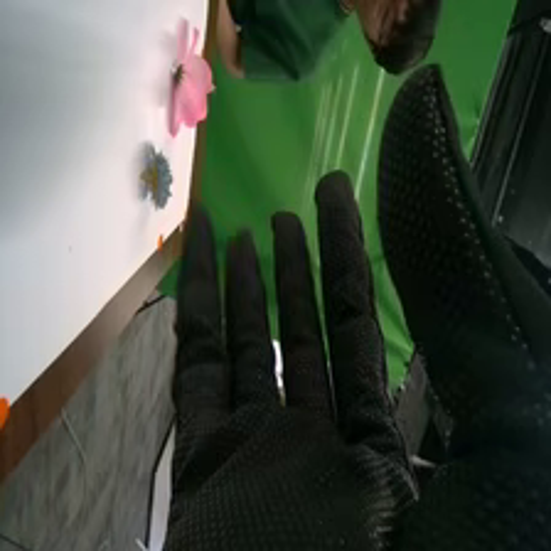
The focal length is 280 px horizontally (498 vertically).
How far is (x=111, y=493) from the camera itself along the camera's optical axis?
1.687 metres

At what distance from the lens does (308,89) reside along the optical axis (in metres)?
1.271

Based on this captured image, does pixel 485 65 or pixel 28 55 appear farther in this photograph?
pixel 485 65

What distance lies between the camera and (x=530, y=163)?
181.2cm

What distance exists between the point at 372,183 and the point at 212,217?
786mm

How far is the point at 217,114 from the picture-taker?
4.331 ft

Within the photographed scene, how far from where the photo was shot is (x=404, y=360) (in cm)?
144.9

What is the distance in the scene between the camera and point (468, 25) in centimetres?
116.7

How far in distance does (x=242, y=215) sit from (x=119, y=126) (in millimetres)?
1161

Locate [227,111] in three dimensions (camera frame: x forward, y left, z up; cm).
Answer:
(131.5, 24.0, 43.1)

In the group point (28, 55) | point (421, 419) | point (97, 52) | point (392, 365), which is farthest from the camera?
point (421, 419)

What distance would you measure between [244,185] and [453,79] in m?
0.971

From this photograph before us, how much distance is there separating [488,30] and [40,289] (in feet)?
5.081

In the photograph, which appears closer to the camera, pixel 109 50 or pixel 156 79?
pixel 109 50

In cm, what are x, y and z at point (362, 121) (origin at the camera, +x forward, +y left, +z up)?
(127.6, -39.0, 39.3)

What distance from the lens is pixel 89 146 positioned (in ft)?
0.672

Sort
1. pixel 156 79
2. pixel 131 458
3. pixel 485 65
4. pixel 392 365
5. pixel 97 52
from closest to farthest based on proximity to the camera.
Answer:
1. pixel 97 52
2. pixel 156 79
3. pixel 485 65
4. pixel 392 365
5. pixel 131 458

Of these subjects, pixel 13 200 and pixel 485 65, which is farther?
pixel 485 65

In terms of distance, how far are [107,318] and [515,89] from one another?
2.569 meters

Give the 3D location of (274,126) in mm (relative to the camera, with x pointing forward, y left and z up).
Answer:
(1308, 18, 389)

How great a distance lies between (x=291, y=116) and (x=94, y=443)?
1.420 m

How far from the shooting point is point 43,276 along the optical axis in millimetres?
181

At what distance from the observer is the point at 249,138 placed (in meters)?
1.327
